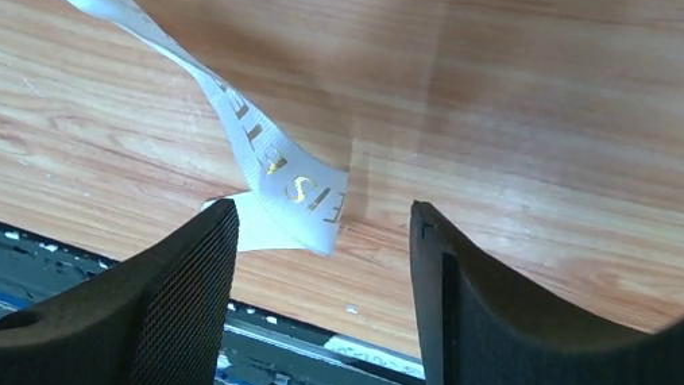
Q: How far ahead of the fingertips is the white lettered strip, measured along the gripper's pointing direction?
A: Roughly 16 millimetres ahead of the tips.
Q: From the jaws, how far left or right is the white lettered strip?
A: It comes to 11 millimetres to the left.
